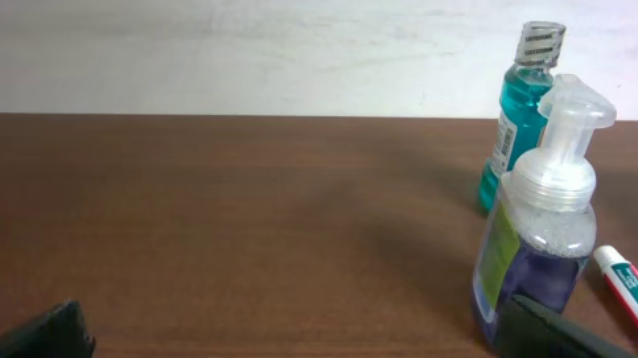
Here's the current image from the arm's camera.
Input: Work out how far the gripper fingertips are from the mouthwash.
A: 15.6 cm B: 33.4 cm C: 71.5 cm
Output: B
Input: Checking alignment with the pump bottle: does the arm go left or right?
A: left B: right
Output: B
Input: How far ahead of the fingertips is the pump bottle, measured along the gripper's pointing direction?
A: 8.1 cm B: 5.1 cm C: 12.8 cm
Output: C
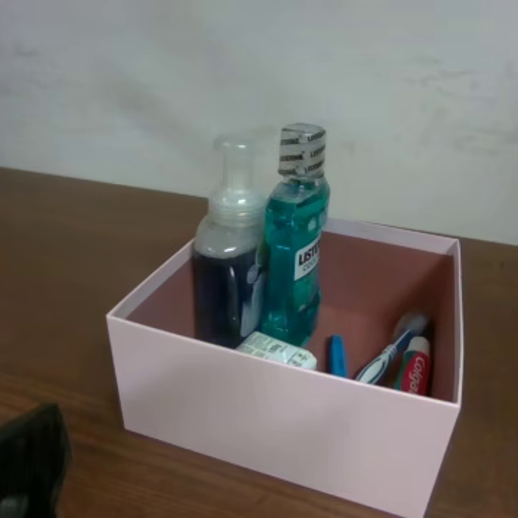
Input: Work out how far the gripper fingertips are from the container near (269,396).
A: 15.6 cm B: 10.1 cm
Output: A
